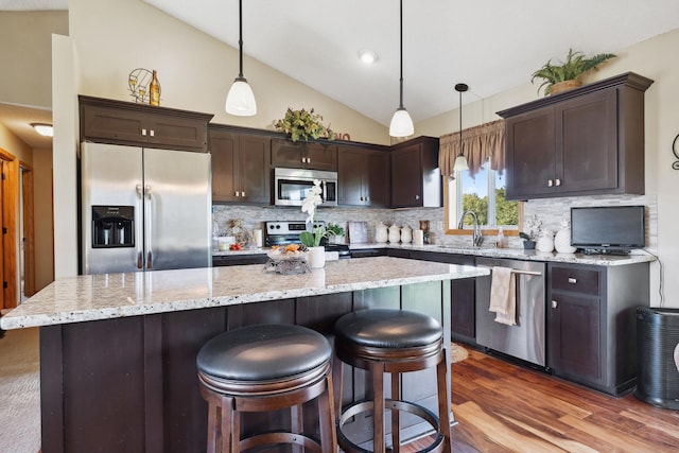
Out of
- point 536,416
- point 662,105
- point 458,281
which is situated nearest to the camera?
point 536,416

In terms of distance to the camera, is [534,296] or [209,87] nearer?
[534,296]

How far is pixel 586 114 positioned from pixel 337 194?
259cm

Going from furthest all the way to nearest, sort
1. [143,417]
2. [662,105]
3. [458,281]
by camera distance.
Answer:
[458,281] → [662,105] → [143,417]

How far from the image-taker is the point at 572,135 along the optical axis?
2.86 meters

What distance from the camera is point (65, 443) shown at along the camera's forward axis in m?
1.22

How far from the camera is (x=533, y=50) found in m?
3.09

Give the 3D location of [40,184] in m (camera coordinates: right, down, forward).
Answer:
(-4.85, -0.69, 5.98)

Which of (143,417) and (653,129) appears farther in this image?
(653,129)

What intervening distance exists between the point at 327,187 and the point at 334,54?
1.44 metres

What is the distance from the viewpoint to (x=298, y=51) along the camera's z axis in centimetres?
396

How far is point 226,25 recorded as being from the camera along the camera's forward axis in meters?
3.84

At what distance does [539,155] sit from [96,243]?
12.0ft

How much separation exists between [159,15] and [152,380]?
3.85 meters

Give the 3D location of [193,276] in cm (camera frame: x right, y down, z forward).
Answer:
(-70, 24, 177)

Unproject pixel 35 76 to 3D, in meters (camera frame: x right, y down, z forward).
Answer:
(-3.05, -1.50, 3.70)

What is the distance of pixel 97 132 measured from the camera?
3.02 meters

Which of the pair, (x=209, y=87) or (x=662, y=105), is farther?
(x=209, y=87)

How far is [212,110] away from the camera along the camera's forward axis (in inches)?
160

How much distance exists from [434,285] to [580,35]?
234 cm

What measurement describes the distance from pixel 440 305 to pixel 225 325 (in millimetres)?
1180

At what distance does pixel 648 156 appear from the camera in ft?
8.96

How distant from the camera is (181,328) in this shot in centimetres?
141
